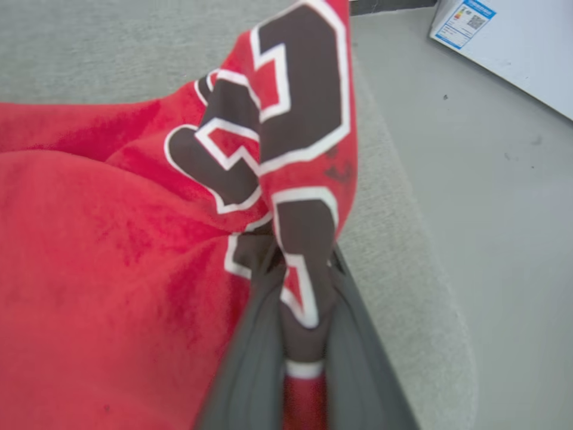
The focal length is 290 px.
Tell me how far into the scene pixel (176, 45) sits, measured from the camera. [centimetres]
Close to 16.5 centimetres.
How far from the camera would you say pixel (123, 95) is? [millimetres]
The camera is 152 millimetres from pixel (123, 95).
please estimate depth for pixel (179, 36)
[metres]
Looks like 0.167 metres.
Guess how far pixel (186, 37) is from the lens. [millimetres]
That's 168 millimetres.
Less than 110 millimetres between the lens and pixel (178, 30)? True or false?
false
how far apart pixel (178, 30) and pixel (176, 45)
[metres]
About 0.011 metres apart.
